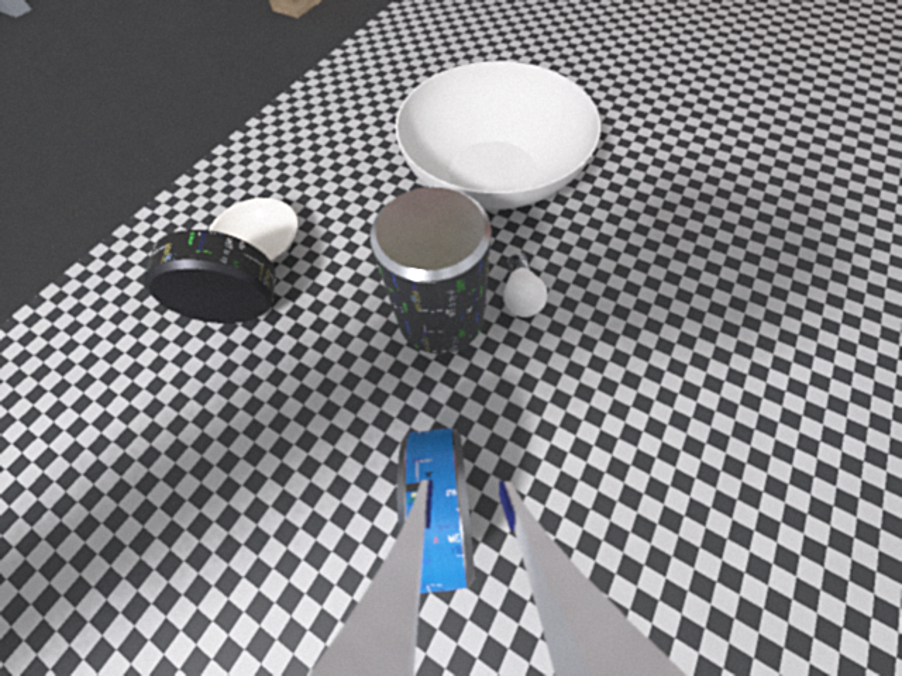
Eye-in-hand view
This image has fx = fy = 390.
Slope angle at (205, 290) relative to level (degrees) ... 90
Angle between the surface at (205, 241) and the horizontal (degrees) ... 21
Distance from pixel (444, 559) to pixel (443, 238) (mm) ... 171
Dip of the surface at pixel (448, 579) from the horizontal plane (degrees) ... 60
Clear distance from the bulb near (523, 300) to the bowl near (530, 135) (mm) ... 41
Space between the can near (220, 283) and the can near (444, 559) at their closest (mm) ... 162
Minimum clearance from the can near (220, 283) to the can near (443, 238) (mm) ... 95
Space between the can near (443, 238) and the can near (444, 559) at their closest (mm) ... 71
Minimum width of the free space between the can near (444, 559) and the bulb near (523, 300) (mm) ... 114
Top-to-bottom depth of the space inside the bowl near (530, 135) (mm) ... 56
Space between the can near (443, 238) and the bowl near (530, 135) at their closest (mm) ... 49
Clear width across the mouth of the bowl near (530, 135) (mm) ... 180
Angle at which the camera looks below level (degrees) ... 63
